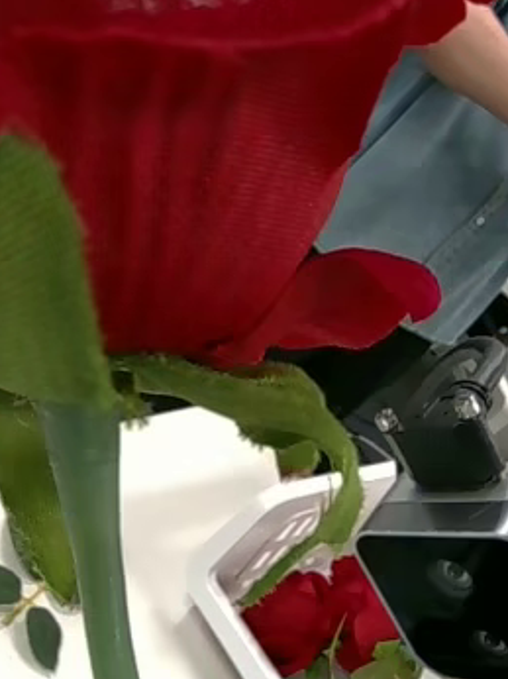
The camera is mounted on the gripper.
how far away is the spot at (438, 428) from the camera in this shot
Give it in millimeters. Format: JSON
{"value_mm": 148}
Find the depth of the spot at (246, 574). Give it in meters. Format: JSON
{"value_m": 0.655}
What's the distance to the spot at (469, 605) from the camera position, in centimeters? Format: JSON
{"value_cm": 14.8}
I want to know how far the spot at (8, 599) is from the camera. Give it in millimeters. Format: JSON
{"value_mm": 512}
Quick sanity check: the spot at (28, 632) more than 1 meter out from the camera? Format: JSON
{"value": false}
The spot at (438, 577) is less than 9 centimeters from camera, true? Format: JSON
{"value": false}
